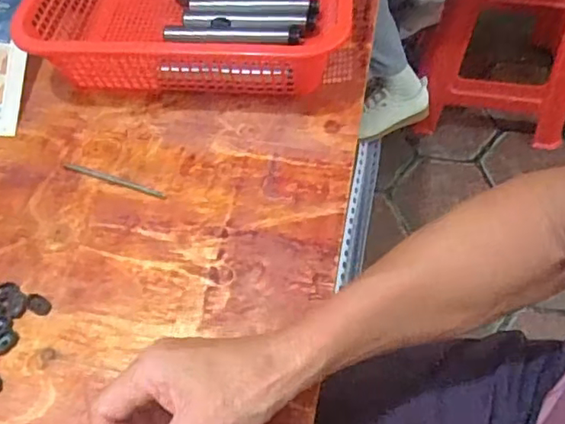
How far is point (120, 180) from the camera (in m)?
0.560
